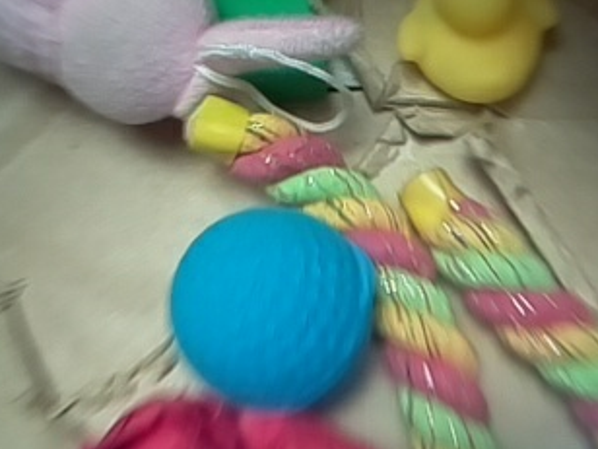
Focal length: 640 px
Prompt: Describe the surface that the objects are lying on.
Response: The objects are lying on a creased, beige surface that looks like paper or cardboard.

Prompt: Which of the ball @ (274, 308) and the point at (18, 61) is at the front, depth-wise?
Response: Pretty sure it's the ball @ (274, 308).

Prompt: Tell me the distance between the point at (12, 150) and the ball @ (274, 308). (Unit: cm) No need to be exact.
Response: It's about 9 centimetres.

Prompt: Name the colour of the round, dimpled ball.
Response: Blue

Prompt: Which would the camera see as farther away: the point at (55, 288) or the point at (550, 319)?
Response: The point at (55, 288), it's more distant.

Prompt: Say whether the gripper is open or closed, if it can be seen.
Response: No gripper is clearly visible

